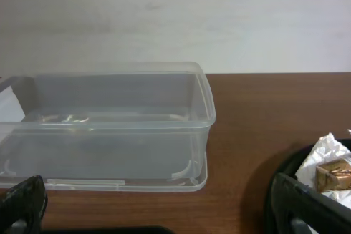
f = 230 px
**Question:** Does the wrapper at (350, 166) lie on the left-hand or right-hand side of the gripper? Answer in a sentence.
**Answer:** The side of the gripper that the wrapper at (350, 166) is on is the right.

**Question:** Along the approach axis only, how far from the fingertips to the wrapper at (350, 166)? Answer in a sentence.
**Answer:** The approach depth from the fingertips to the wrapper at (350, 166) is about 145 mm.

